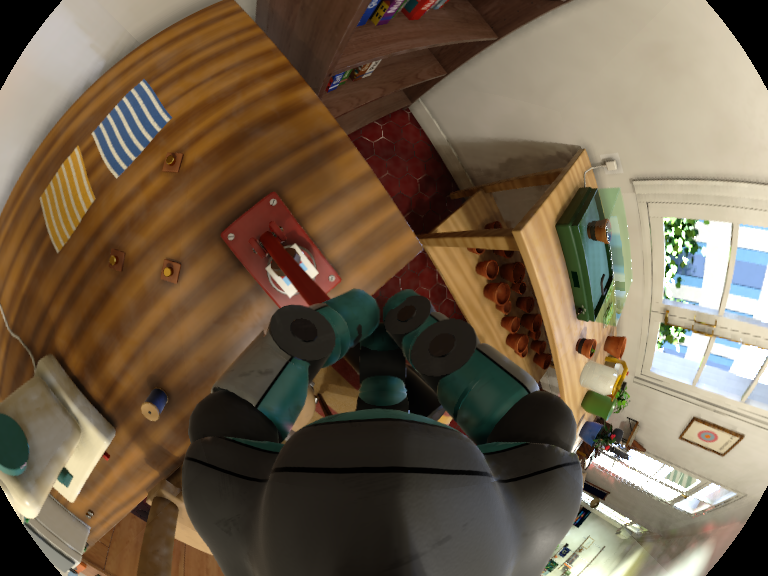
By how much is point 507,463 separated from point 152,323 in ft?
1.468

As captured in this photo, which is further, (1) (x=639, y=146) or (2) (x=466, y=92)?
(2) (x=466, y=92)

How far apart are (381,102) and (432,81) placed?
0.268 metres

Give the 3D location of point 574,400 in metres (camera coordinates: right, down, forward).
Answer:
(0.820, 0.484, 0.837)

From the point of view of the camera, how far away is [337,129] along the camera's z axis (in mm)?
359

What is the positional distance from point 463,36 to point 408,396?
0.891 m

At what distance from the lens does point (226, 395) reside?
0.052m

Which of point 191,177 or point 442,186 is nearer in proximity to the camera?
point 191,177

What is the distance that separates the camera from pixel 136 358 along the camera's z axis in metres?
0.271

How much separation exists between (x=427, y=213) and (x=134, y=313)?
1.288 metres

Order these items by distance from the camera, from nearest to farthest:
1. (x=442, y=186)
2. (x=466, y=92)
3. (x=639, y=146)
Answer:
(x=639, y=146) < (x=466, y=92) < (x=442, y=186)

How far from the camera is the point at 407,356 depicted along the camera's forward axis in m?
0.095

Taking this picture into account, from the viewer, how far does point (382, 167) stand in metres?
1.178

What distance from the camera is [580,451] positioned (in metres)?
1.331

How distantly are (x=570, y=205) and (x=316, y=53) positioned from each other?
0.718 meters

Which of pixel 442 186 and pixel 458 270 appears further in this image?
pixel 442 186

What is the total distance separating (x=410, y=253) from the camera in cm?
44.4

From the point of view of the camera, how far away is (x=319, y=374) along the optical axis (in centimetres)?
119.5

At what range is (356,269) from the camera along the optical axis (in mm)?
408

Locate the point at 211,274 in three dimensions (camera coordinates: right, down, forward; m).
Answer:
(-0.248, -0.019, 0.317)

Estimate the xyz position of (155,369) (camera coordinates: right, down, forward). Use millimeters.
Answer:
(-365, 130, 288)

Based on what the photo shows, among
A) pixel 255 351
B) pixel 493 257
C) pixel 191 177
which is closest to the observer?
pixel 255 351

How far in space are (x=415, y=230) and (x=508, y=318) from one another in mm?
669
